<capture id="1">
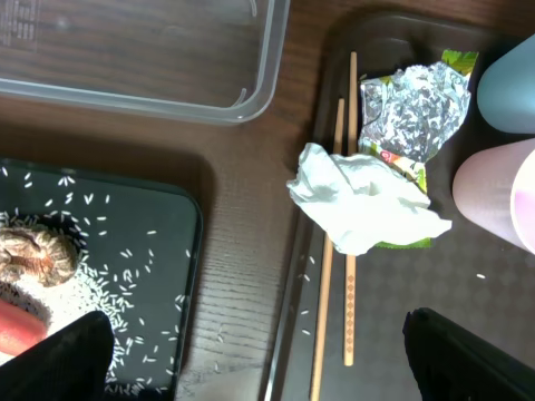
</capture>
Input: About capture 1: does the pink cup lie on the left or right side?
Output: Right.
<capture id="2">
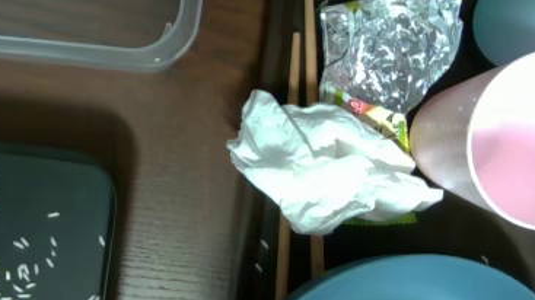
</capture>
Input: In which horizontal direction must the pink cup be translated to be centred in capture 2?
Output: Left.
